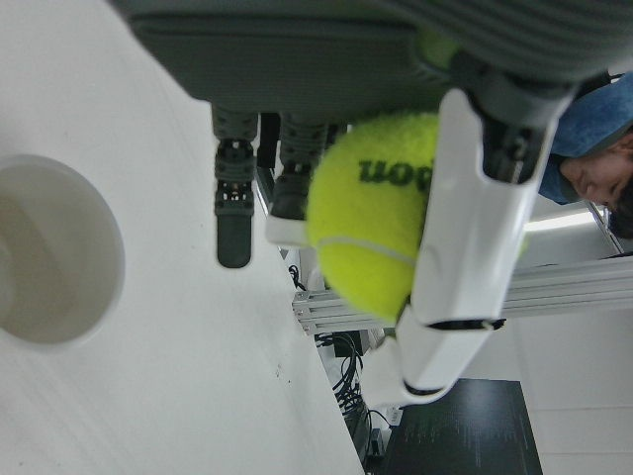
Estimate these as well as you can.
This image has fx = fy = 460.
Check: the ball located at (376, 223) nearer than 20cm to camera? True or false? true
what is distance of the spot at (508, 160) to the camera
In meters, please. 0.076
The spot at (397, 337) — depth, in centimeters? 10.8
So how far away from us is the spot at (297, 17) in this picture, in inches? 3.0
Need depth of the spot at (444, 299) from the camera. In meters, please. 0.087
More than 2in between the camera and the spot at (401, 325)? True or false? true
